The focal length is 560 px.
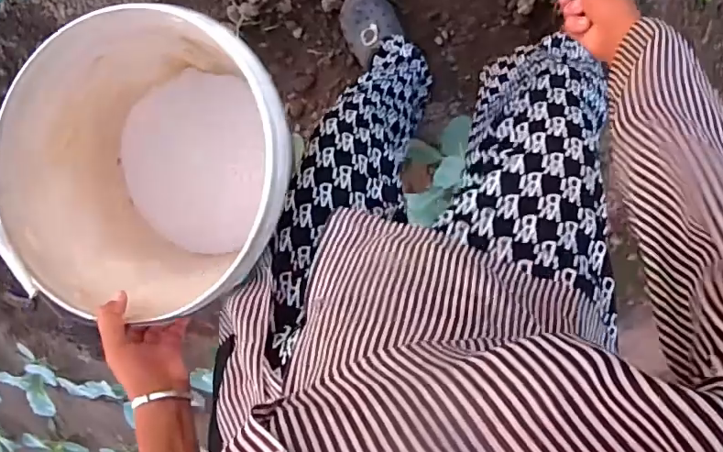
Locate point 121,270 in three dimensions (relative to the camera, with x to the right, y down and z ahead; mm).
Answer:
(-300, 57, 654)

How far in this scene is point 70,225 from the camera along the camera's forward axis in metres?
0.611

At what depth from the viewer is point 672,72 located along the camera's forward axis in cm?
38.8

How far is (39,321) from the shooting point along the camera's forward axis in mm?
1614

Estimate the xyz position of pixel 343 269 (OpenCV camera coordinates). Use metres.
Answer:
(-0.015, 0.036, 0.471)

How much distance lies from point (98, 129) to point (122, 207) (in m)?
0.138

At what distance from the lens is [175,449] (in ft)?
1.480

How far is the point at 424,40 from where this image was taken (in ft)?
3.583

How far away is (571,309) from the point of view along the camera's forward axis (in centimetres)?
43.4

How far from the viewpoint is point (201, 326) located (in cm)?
75.0

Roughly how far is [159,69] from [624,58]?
1.744 feet

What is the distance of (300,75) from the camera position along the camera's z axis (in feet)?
3.787

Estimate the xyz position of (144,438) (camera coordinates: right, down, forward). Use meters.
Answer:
(-0.194, 0.189, 0.448)

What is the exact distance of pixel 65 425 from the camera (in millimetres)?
1893

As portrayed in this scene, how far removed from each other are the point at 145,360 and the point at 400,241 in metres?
0.260
